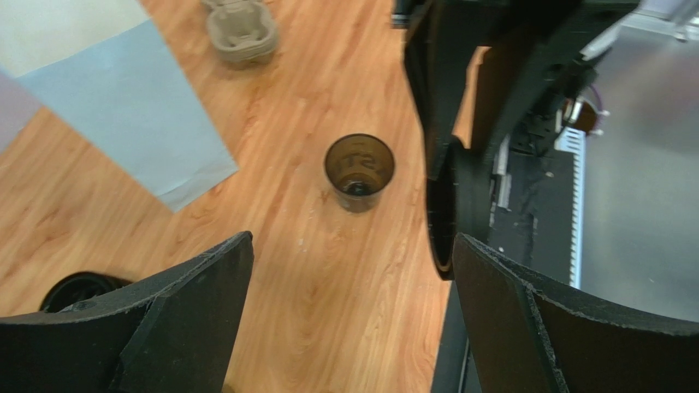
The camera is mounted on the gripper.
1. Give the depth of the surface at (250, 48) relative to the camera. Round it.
The camera is 22 inches from the surface at (250, 48).
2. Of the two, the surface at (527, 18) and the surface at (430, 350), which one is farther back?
The surface at (430, 350) is further.
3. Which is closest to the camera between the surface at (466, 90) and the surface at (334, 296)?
It looks like the surface at (466, 90) is nearer.
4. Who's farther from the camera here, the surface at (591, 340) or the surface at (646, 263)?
That's the surface at (646, 263).
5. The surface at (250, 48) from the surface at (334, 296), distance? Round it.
Approximately 16 inches.
